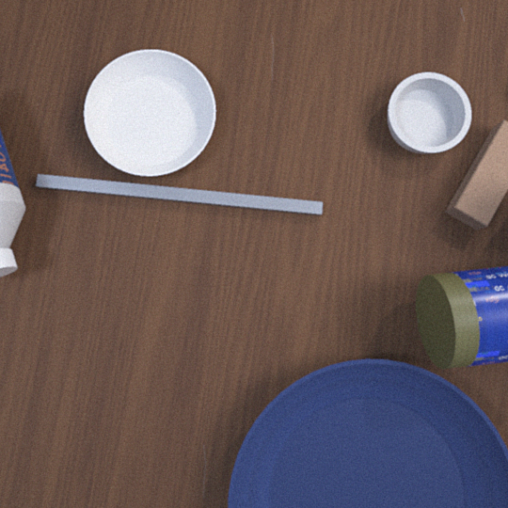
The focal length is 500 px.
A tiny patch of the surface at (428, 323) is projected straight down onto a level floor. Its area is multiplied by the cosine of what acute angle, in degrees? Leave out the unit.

90

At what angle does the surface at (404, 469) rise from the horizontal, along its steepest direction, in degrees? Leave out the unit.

0

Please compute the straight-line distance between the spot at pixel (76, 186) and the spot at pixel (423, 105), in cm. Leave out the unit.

27.1

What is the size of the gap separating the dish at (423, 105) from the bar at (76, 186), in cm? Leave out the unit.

7.3

